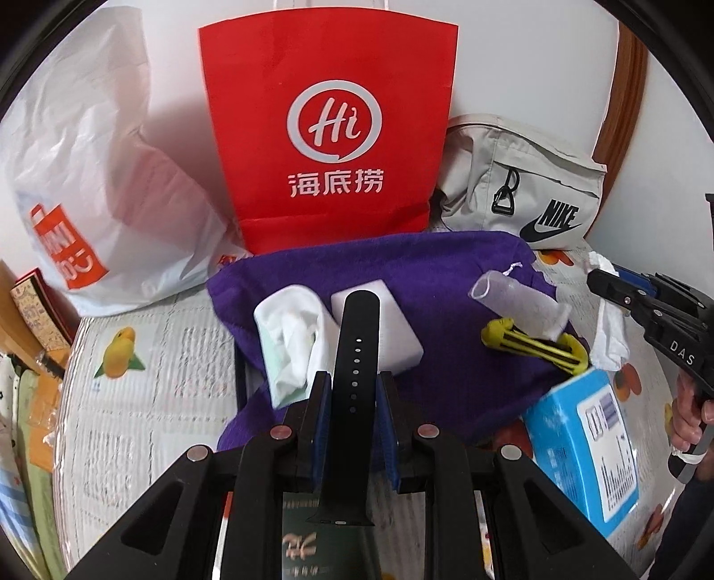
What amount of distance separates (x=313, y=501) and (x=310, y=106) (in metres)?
0.288

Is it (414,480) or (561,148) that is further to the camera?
(561,148)

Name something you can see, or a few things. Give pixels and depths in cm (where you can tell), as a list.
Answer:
- green booklet [313, 535]: 10.8 cm
- blue box [585, 446]
- red paper bag [330, 125]: 20.6 cm
- clear pouch [517, 303]
- black watch strap [355, 357]: 13.7 cm
- purple towel [446, 286]: 29.4 cm

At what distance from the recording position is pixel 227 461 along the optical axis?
0.065 m

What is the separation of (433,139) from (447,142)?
8.6 centimetres

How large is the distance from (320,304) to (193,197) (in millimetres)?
181

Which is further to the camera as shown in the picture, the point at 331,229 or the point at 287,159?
the point at 331,229

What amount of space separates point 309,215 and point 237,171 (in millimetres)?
93

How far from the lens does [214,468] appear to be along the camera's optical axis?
0.061 m

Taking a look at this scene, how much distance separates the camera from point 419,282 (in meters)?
0.295

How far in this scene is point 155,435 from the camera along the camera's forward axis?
181mm

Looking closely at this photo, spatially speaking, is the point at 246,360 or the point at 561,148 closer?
the point at 246,360

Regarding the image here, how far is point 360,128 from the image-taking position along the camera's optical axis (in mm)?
212

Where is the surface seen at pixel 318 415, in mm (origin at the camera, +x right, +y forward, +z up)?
(-11, 85, -35)

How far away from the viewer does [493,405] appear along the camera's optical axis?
21.3 cm

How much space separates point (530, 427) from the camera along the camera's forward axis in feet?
0.626

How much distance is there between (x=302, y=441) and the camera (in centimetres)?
7.2

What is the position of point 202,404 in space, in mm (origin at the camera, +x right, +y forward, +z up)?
(-131, 205, -83)
